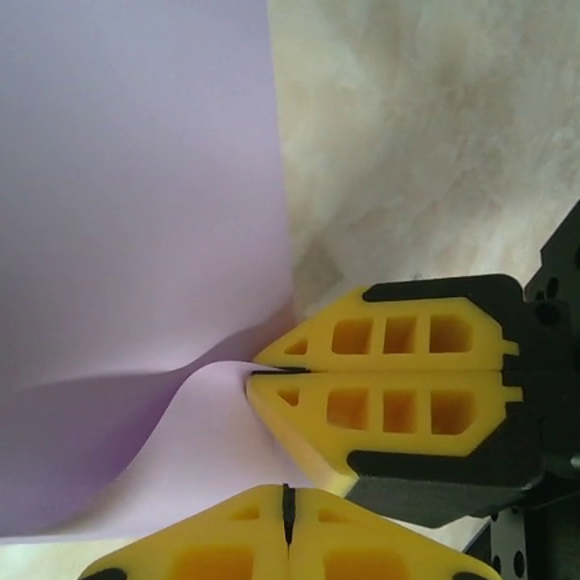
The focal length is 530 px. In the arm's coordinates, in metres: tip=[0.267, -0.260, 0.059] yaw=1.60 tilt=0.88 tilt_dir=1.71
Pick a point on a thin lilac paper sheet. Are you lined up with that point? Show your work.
Thin lilac paper sheet: pixel (79, 234)
Spot straight below the gripper: (137, 425)
Error right in the image ≈ -0.009 m
Error up in the image ≈ 0.046 m
Image right, in the arm's axes = (cos(yaw), sin(yaw)) = (cos(1.60), sin(1.60)) = (-0.029, 1.000)
Image up, in the arm's axes = (-sin(yaw), cos(yaw)) = (-1.000, -0.029)
Move = error right * image right + error up * image up = -0.009 * (-0.029, 1.000) + 0.046 * (-1.000, -0.029) = (-0.046, -0.010) m
Target = tip + move = (0.267, -0.260) + (-0.046, -0.010) = (0.221, -0.270) m
Length of the move = sqrt((-0.046)^2 + (-0.010)^2) = 0.047 m
Lined up (within 0.02 m)? 0.047 >= 0.02, so no
